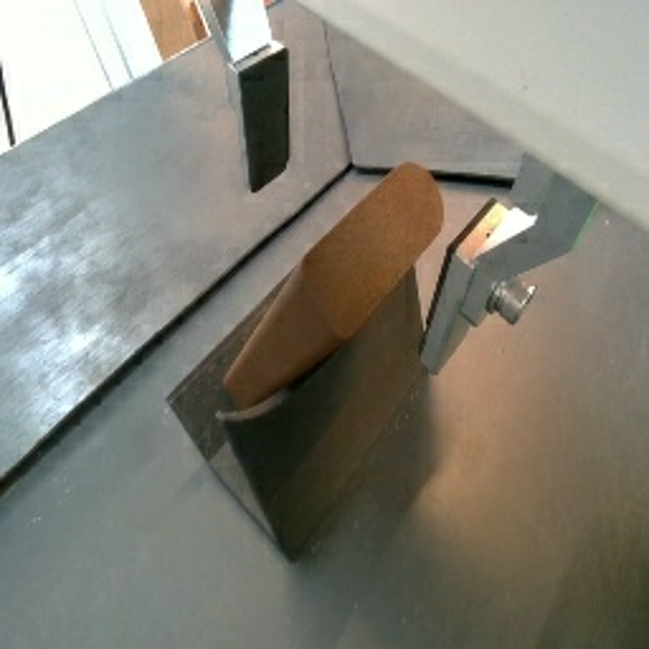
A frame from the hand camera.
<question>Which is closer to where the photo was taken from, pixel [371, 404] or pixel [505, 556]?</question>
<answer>pixel [505, 556]</answer>
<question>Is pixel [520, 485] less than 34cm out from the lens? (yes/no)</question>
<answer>yes</answer>
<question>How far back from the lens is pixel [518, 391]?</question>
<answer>20.9cm</answer>
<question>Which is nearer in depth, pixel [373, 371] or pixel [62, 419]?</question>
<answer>pixel [373, 371]</answer>
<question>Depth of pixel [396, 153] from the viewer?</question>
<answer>42.5cm</answer>
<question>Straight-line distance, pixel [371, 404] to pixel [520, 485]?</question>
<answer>7.5cm</answer>
